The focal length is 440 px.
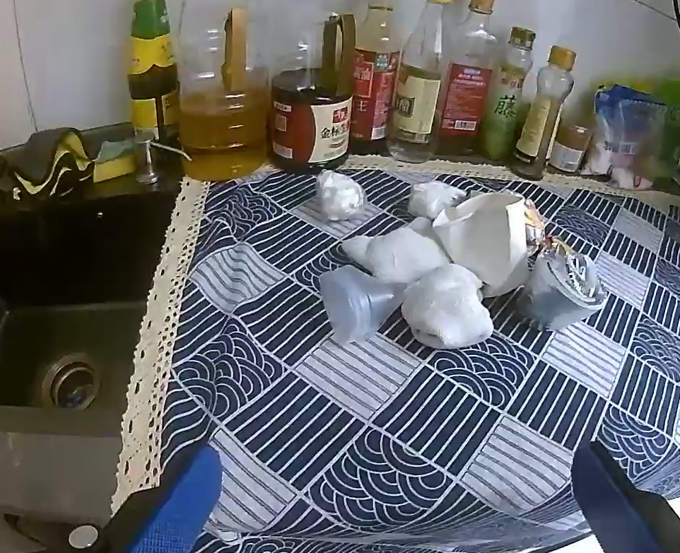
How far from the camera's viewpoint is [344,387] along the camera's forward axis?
326mm

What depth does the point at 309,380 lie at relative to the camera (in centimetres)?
33.1

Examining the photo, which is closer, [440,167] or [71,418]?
[71,418]

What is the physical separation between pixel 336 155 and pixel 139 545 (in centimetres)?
51.6

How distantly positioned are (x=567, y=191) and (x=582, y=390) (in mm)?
353

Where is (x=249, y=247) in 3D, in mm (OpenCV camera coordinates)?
(-91, -30, 430)

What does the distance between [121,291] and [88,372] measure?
13.0 cm

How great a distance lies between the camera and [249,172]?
54.2cm

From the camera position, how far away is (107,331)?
0.595 meters

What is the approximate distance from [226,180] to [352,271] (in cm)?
27.3

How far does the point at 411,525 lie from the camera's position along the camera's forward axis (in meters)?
0.270

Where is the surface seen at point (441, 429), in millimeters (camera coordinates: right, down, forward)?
(73, 112, 301)

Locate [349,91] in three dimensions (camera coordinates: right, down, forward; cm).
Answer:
(0.6, -22.4, 49.6)

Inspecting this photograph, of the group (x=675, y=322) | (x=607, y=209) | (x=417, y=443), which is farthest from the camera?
(x=607, y=209)

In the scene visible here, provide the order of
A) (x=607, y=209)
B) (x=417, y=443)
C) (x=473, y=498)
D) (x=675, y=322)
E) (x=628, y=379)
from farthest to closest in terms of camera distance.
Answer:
(x=607, y=209), (x=675, y=322), (x=628, y=379), (x=417, y=443), (x=473, y=498)

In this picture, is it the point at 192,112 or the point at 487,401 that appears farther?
the point at 192,112

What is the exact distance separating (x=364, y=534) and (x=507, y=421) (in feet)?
0.460

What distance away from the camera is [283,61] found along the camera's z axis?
0.492 m

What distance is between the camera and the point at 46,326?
0.589 metres

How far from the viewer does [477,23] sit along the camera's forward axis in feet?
1.592

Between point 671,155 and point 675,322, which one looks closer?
point 675,322

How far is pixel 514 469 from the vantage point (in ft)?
0.904

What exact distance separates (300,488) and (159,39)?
513 millimetres
